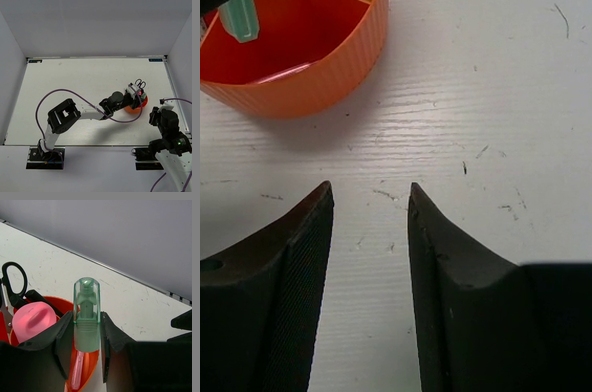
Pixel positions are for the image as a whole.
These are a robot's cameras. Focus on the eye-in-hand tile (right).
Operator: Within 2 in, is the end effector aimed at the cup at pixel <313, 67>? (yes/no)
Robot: yes
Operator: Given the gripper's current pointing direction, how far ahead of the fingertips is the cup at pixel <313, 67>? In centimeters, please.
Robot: 7.9 cm
